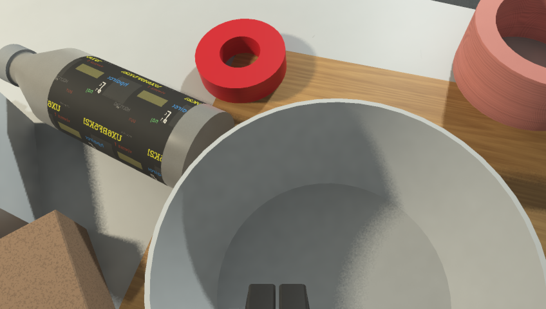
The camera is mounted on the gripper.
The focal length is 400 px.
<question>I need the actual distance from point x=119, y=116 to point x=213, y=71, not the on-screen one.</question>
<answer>8.7 cm</answer>
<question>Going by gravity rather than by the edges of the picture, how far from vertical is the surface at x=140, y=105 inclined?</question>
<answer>88 deg</answer>
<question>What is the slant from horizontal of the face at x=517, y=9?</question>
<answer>90 deg</answer>
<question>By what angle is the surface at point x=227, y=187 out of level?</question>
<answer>77 deg</answer>
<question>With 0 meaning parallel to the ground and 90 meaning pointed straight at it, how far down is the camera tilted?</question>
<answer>62 deg</answer>
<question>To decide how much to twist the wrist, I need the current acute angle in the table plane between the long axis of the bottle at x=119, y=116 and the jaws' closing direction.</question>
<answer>28 deg</answer>
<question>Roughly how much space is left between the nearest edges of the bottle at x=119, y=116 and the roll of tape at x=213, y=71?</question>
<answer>2.7 cm</answer>
